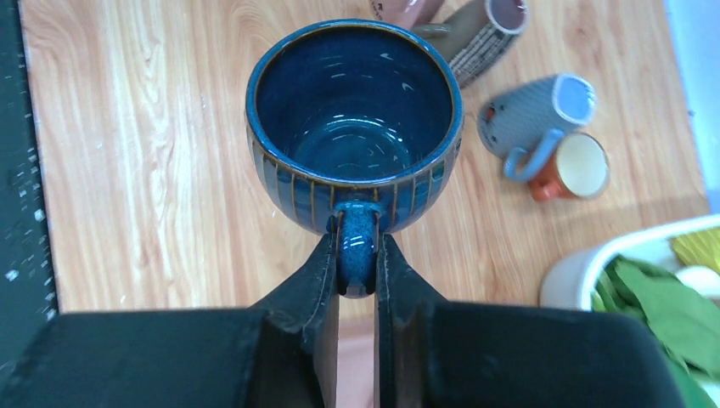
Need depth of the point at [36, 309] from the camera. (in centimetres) 25.5 centimetres
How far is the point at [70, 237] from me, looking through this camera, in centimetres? 26.7 centimetres
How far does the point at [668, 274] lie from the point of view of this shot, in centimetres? 34.9 centimetres
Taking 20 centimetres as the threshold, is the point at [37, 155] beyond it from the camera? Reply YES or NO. YES
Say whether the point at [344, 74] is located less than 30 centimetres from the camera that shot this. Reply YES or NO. YES
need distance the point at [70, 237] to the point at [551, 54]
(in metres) 0.502 metres
